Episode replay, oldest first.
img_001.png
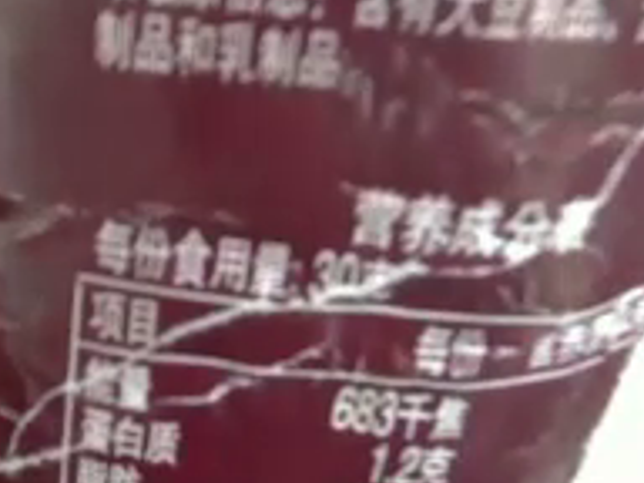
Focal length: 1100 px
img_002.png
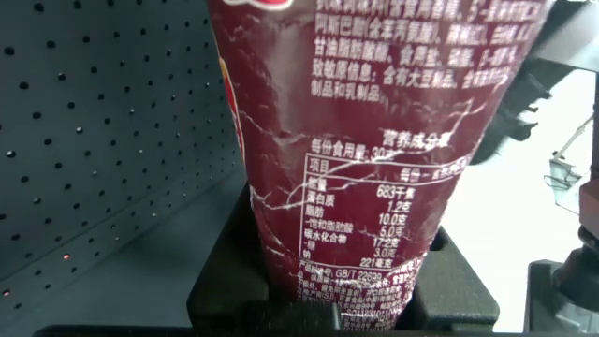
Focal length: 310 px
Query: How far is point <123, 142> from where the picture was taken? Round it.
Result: 12 inches.
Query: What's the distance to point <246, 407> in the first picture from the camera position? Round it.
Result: 2 inches.
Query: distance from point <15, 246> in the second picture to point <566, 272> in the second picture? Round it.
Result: 26 inches.
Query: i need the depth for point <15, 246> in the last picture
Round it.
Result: 11 inches.
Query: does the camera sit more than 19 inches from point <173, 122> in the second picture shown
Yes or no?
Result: No.
